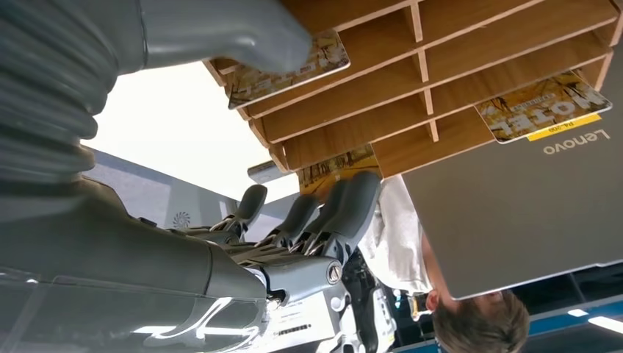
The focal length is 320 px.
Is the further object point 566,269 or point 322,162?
point 566,269

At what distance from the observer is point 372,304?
1.93 meters

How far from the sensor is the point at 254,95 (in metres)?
0.13

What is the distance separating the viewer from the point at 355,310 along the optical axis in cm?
183.9

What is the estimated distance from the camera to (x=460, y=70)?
165mm

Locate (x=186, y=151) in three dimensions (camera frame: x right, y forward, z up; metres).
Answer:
(-0.151, 0.386, 0.035)

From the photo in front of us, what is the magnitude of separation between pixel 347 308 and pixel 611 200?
166.8 centimetres

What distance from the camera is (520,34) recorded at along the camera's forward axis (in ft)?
0.52

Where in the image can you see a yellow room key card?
[325, 60]

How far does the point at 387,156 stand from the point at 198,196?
1.34 m

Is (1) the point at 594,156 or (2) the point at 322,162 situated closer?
(2) the point at 322,162

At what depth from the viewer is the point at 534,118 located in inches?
6.36

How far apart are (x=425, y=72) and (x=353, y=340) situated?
1.83 metres

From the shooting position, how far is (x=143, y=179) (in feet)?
6.78

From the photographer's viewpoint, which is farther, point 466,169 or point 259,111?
point 466,169

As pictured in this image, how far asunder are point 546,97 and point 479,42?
0.05 m

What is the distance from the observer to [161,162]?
391mm

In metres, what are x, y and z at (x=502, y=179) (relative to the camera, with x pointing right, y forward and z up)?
(0.194, 0.319, 0.002)
